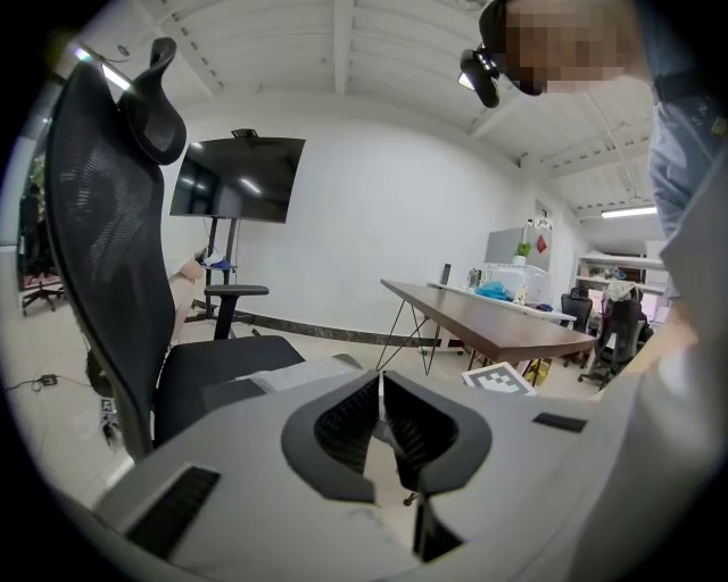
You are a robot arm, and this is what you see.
* **camera depth of point (365,227) (metres):** 1.52
* **depth to point (349,214) (metres):** 1.48
* **point (414,277) range from camera (metres):** 1.65
